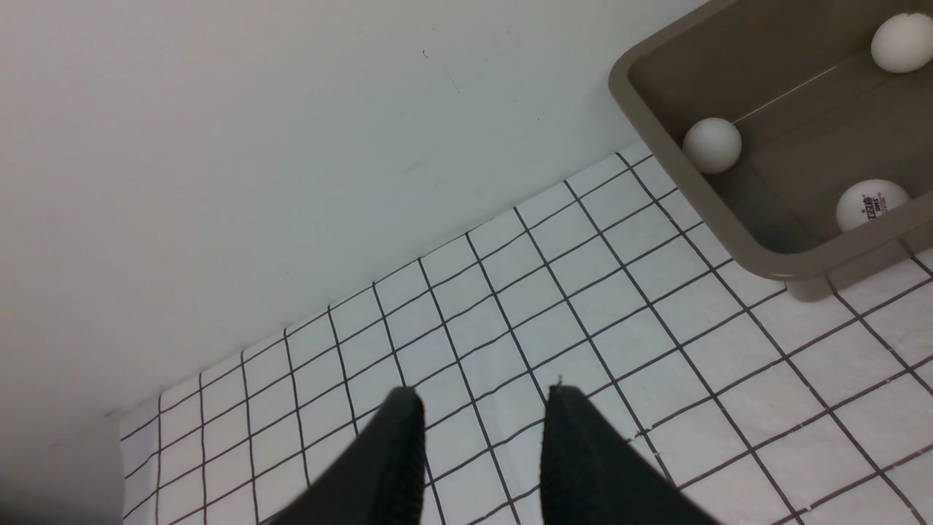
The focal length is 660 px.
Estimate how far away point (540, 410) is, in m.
0.450
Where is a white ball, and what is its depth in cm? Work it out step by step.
Pixel: (714, 139)
Edge pixels: (693, 125), (732, 164)
Apparent size = sqrt((732 - 693)^2 + (164 - 125)^2) = 55 px
Physical size ≈ 4.0 cm
Depth = focal length * physical size / apparent size = 660 * 4.0 / 55 = 48.0 cm
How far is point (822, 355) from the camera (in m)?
0.391
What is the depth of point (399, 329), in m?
0.546
